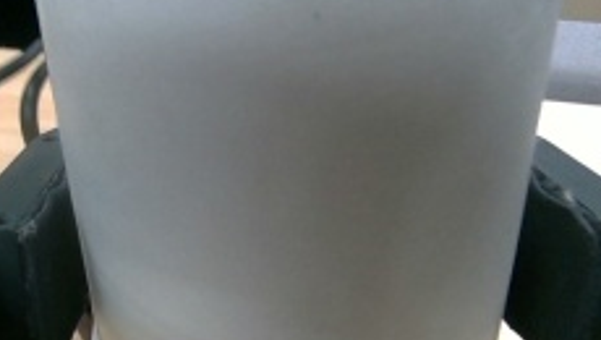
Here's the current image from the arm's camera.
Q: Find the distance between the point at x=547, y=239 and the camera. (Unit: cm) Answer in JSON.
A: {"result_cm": 8.3}
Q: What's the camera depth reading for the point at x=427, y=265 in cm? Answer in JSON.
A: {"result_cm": 6.3}
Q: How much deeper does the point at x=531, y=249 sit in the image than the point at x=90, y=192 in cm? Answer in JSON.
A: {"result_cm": 2.2}
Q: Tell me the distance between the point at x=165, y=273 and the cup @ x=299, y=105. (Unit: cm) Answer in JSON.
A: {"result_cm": 2.6}
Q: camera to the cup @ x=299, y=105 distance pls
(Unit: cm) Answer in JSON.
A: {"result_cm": 5.0}
